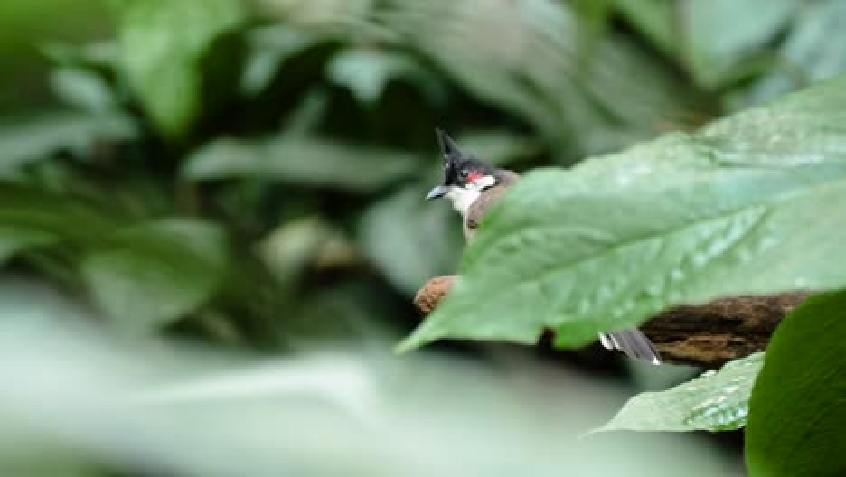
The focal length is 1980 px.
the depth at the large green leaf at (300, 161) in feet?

Maybe 5.3 feet.

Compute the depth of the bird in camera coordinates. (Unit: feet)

Maybe 3.9 feet.

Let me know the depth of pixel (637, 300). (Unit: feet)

Depth: 2.2 feet.

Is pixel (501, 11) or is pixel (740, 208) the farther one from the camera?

Pixel (501, 11) is further away.

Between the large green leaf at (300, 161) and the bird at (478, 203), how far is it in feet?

About 1.5 feet.

